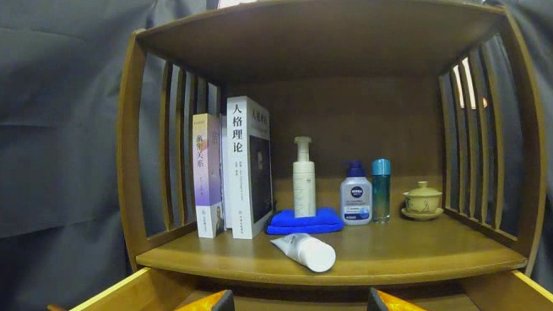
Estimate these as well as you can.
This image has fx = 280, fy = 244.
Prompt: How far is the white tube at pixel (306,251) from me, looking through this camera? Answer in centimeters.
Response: 28.3 cm.

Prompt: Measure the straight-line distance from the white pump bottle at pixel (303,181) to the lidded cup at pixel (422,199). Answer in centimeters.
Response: 23.3 cm.

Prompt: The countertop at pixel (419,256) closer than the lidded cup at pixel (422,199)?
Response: Yes.

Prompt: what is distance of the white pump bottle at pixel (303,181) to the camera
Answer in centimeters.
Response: 51.6 cm.

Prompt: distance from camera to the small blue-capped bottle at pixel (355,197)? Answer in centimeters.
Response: 48.5 cm.

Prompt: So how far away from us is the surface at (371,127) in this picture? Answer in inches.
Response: 23.3 in.

